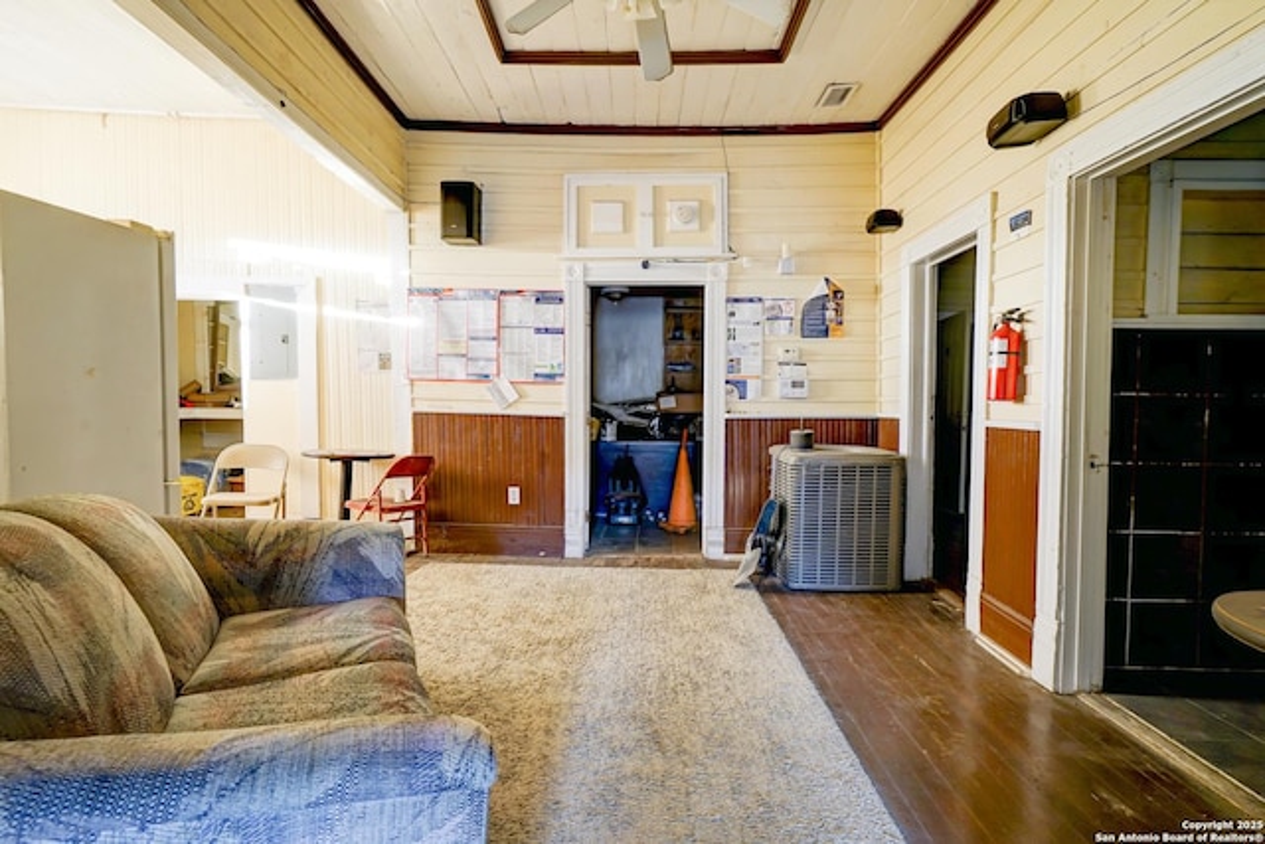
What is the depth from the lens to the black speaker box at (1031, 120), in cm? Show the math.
Opposite edges: (985, 139), (1068, 98)
Real size across the view: about 35.8 cm
Apparent size = sqrt((1068 - 985)^2 + (139 - 98)^2) = 93 px
Focal length: about 610 px
Depth = focal length * real size / apparent size = 610 * 35.8 / 93 = 234.8 cm
